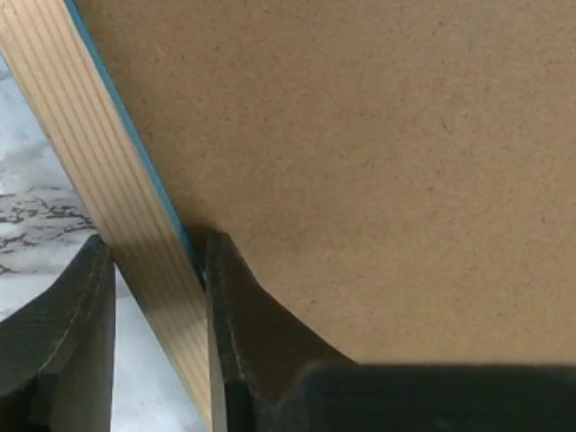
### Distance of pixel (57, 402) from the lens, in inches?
Roughly 3.1 in.

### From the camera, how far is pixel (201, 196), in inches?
Roughly 5.9 in.

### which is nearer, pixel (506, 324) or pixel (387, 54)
Pixel (387, 54).

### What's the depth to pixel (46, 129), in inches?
Roughly 5.0 in.

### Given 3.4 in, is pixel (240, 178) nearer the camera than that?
No.

